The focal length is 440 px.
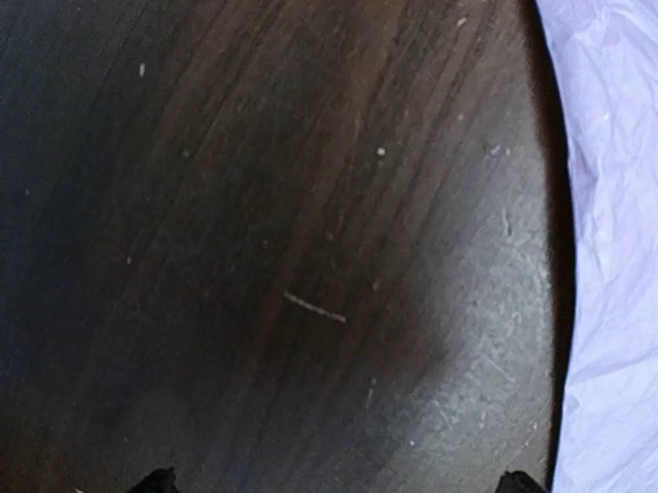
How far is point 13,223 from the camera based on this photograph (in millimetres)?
120

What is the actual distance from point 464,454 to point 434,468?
0.036 ft

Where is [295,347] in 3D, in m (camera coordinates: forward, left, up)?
(0.121, 0.009, -0.028)

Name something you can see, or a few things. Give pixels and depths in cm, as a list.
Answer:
- paper [656,273]: 11.1 cm

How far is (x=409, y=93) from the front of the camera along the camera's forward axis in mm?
107

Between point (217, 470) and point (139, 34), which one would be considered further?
point (217, 470)

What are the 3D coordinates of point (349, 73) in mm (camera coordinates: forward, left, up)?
(107, -5, 45)

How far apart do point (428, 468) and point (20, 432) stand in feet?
0.518

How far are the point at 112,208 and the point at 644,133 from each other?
157 millimetres

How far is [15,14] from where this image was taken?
107 millimetres

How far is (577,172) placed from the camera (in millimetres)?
107

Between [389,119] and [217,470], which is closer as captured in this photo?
[389,119]

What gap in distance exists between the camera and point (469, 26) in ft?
0.337

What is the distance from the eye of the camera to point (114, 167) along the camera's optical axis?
0.115m

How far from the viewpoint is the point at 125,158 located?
4.50 inches

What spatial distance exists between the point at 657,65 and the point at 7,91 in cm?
20.3

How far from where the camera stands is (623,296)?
11.3cm
